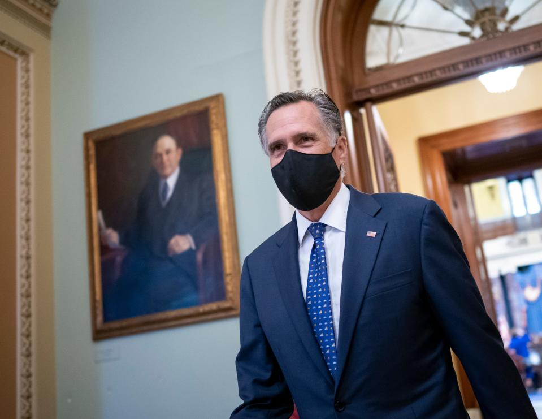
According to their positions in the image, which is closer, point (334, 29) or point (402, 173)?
point (334, 29)

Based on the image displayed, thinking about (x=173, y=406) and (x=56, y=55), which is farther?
(x=56, y=55)

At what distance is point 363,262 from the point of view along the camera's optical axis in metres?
1.64

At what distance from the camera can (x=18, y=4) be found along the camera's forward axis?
3.76 metres

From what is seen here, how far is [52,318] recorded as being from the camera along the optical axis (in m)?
3.64

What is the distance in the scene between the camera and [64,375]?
11.6ft

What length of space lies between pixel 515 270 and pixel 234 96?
14358 millimetres

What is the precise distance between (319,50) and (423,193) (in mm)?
2611

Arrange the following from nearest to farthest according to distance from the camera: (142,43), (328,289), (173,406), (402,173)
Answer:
(328,289) → (173,406) → (142,43) → (402,173)

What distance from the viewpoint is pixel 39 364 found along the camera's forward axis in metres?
3.48

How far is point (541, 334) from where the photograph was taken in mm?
14500

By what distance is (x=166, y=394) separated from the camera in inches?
129

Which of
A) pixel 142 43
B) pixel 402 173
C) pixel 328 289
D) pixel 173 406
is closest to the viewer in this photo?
pixel 328 289

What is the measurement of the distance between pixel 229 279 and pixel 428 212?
5.80 ft

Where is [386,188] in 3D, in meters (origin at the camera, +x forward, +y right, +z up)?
(3.59, 0.73, 0.13)

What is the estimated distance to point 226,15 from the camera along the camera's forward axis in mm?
3611

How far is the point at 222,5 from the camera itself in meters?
3.64

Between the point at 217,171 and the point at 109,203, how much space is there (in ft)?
2.59

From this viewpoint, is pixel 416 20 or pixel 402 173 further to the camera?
pixel 402 173

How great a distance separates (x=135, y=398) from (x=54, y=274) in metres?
1.00

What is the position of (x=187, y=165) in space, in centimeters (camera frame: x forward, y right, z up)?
(348, -51, 27)

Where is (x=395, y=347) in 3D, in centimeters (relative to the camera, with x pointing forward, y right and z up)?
(157, 34, -38)

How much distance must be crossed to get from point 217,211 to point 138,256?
0.60 meters
